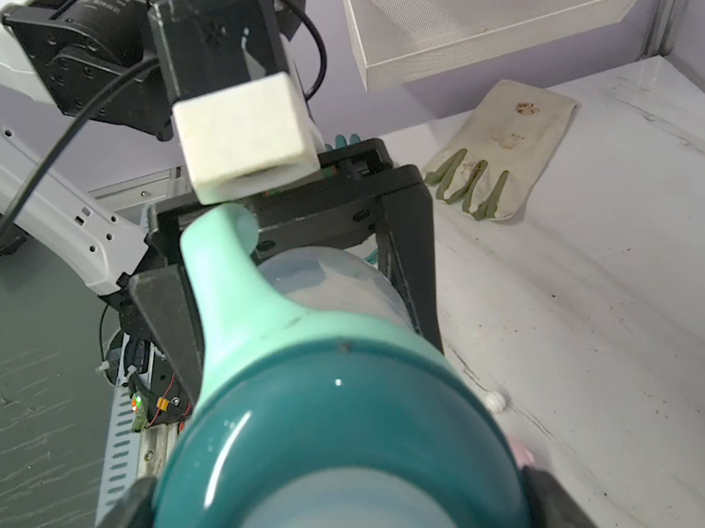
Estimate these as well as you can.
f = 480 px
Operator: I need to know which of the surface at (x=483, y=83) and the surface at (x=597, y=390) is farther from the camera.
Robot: surface at (x=483, y=83)
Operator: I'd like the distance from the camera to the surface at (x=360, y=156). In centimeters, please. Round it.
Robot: 19
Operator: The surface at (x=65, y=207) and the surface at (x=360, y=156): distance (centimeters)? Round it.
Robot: 35
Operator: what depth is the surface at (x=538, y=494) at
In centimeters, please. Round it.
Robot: 9
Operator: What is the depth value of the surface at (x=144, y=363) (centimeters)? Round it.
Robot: 58
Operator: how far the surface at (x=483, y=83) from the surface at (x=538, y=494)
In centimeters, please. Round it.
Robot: 75
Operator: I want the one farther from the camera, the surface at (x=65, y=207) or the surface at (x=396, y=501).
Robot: surface at (x=65, y=207)
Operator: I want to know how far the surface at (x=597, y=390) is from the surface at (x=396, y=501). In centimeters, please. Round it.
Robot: 47
